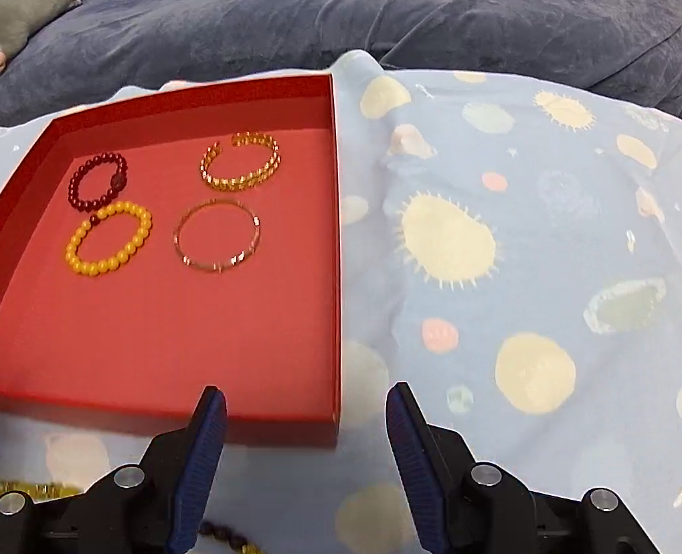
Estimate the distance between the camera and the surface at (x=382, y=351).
Maybe 19.9cm.
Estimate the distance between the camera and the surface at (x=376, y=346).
Maybe 20.1cm.
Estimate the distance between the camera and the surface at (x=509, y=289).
Maybe 22.3cm.
